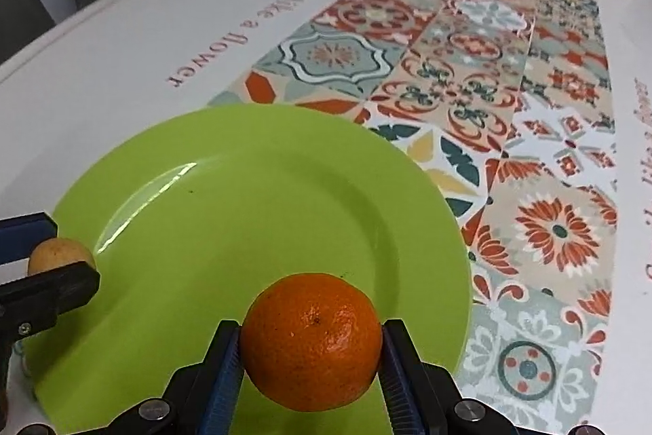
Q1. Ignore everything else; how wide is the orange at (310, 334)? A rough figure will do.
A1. about 0.04 m

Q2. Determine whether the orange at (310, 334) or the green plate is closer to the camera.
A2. the orange

